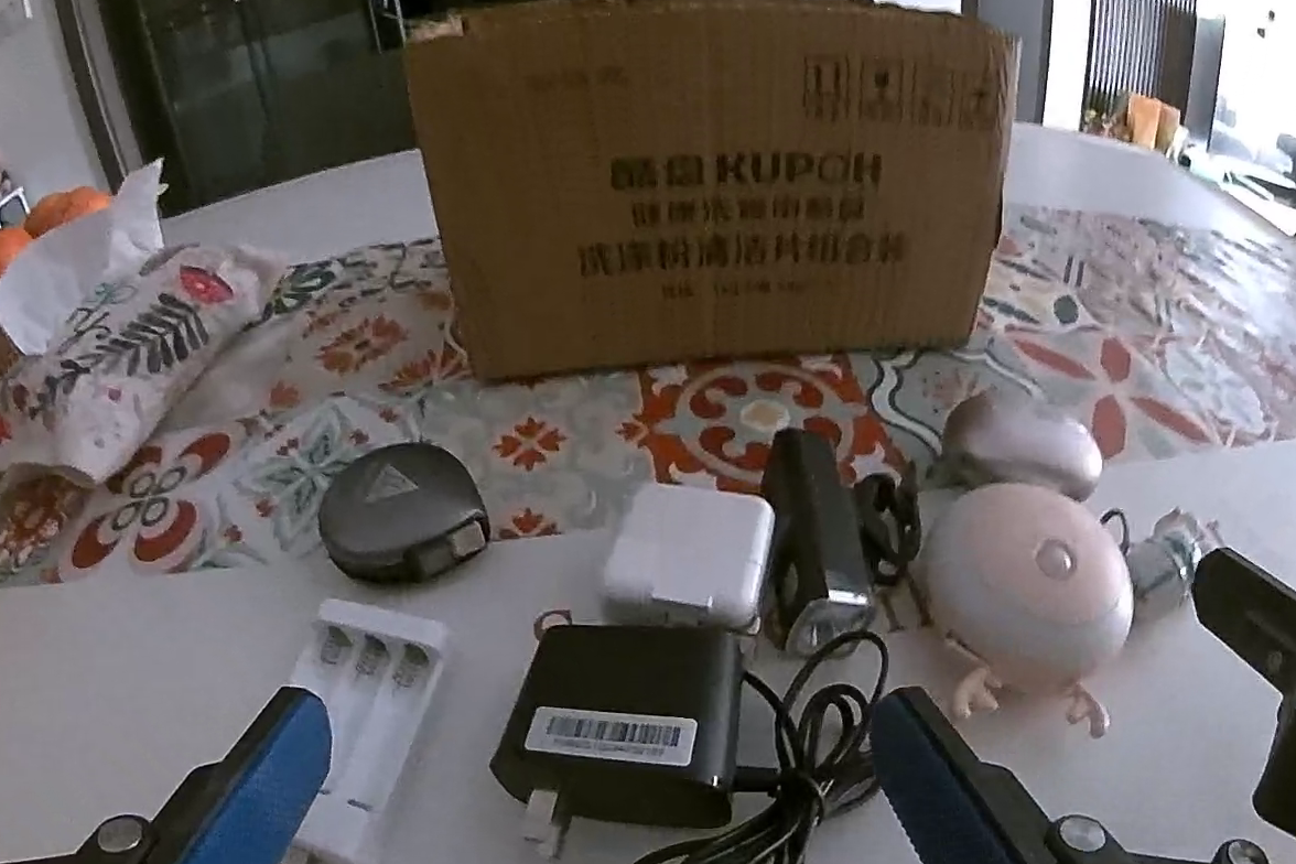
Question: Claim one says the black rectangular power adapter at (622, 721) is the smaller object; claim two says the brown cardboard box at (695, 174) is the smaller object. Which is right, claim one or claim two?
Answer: claim one

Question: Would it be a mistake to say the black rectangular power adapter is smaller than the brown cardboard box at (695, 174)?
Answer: no

